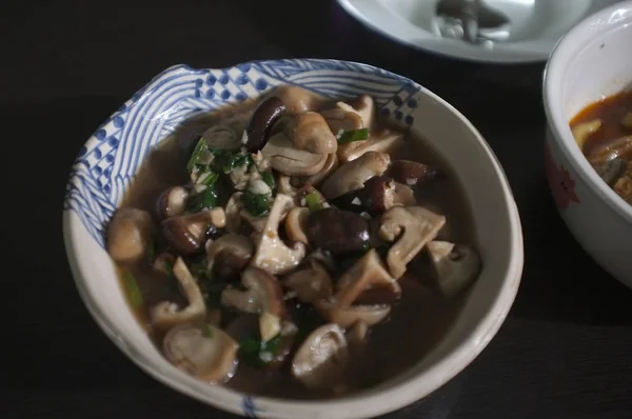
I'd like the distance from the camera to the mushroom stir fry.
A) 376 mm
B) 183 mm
A) 376 mm

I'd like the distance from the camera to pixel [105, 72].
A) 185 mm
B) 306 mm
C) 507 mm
C) 507 mm

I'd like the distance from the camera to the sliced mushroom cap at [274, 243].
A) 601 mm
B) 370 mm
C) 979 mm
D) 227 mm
B) 370 mm

